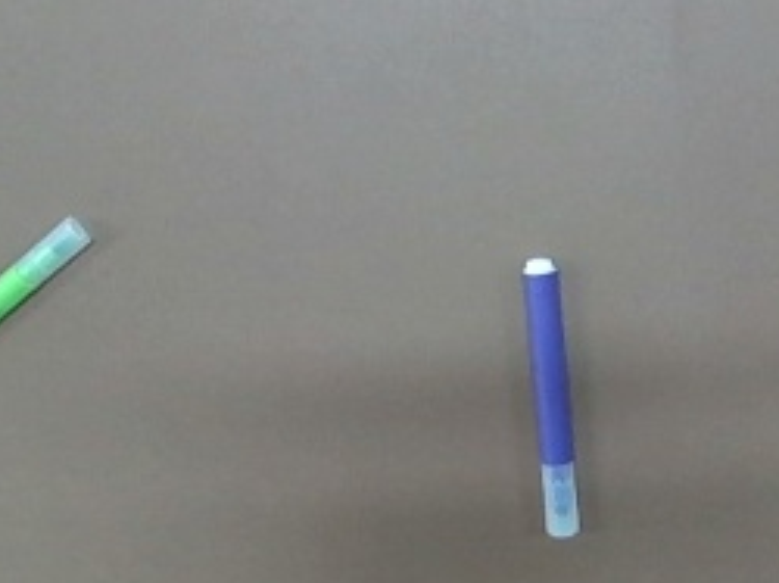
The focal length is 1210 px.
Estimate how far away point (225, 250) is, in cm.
57.3
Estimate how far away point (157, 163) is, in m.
0.571
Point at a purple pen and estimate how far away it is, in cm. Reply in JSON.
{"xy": [540, 272], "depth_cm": 56.0}
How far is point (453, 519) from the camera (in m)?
0.580
